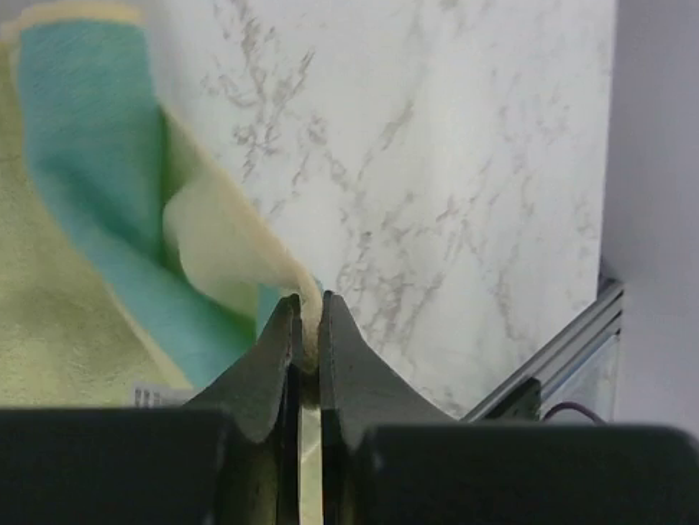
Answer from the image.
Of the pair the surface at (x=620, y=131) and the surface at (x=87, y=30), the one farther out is the surface at (x=620, y=131).
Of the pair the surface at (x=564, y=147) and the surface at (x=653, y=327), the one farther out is the surface at (x=653, y=327).
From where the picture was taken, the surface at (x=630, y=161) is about 25.7 in away.
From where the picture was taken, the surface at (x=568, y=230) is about 23.4 in away.
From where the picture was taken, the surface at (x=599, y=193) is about 24.4 in away.
